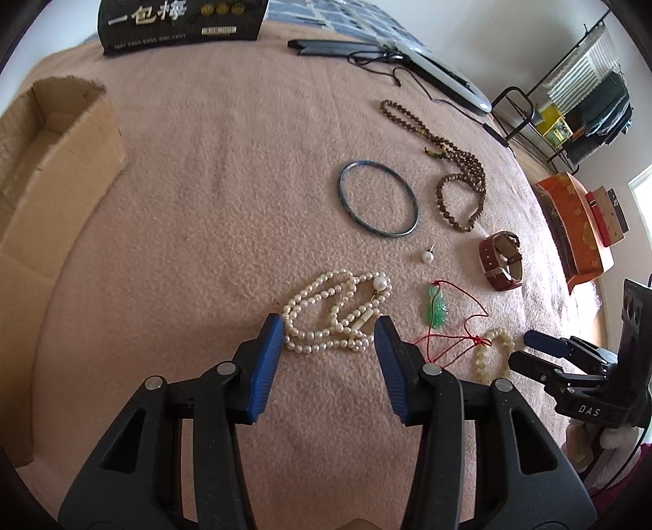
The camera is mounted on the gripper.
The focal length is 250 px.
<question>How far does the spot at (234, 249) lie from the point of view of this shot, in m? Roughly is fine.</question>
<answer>About 0.13 metres.</answer>
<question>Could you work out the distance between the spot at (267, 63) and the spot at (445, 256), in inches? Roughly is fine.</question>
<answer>About 11 inches.</answer>
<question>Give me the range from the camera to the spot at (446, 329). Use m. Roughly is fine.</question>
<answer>About 0.16 metres.</answer>
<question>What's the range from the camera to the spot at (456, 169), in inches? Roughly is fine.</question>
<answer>About 10 inches.</answer>
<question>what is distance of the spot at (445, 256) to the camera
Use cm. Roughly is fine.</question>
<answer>About 18 centimetres.</answer>
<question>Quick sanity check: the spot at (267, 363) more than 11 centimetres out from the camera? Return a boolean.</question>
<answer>False</answer>
